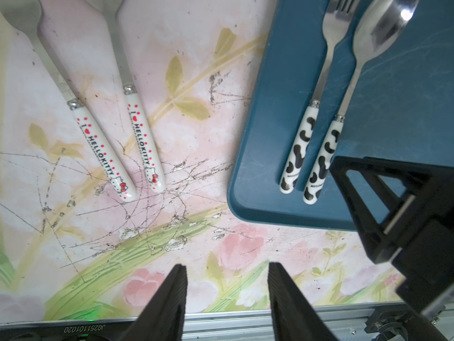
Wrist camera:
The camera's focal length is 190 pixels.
Is the cow-patterned fork near (339, 12) leftwards compared to the claw? Reply YES or NO.
Answer: NO
Is the scratched blue plastic tray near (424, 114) on the gripper's right or left side?
Answer: right
How far above or below the gripper's pointing line does the cow-patterned fork near (339, 12) sit in the in-hand camera in mm? No need to be exact.
Answer: 121 up
Identify whether the end effector should move up or down in the wrist image to point at the scratched blue plastic tray.
Answer: up
From where this photo was taken, how far away is the scratched blue plastic tray in mm? No need to be exact. Leave out the unit.
Answer: 198
Estimate how much forward motion is left before the fingertips draw even with the cow-patterned fork near (339, 12). (in mm) No need to be exact. Leave out the unit.
Answer: 115
